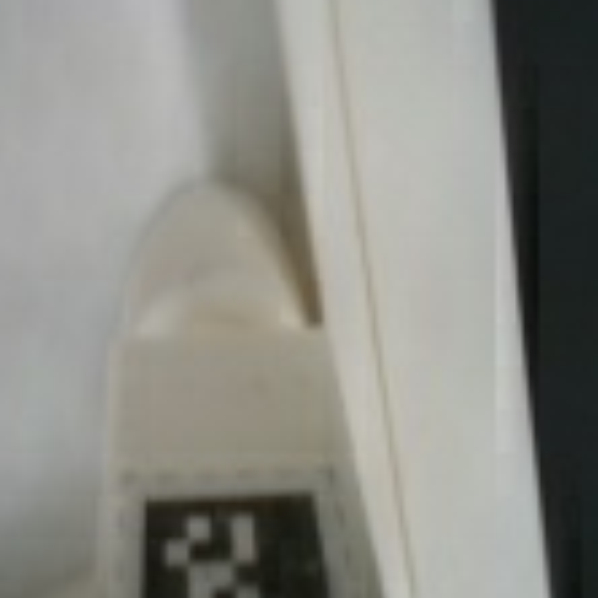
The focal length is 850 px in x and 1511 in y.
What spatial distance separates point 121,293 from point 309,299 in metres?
0.037

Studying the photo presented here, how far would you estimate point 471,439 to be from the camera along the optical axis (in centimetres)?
13.9

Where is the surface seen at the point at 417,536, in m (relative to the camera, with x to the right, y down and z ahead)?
(0.019, 0.022, 0.141)

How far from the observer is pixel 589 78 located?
157mm

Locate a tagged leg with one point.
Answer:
(239, 573)

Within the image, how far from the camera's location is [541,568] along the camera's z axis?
0.145 meters

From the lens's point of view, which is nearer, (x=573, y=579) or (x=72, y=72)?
(x=72, y=72)

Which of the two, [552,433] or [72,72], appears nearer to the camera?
[72,72]

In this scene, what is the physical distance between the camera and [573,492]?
17.3 centimetres

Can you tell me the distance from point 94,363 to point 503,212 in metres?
0.074

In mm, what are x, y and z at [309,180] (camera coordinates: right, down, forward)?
(2, -10, 127)

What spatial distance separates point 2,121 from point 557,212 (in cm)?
10.0

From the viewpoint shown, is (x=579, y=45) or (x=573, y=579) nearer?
(x=579, y=45)

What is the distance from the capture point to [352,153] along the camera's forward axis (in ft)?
0.418

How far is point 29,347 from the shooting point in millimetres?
154

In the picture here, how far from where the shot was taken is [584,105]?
15.7cm

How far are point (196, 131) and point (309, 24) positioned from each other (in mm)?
34

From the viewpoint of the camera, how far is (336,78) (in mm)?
125
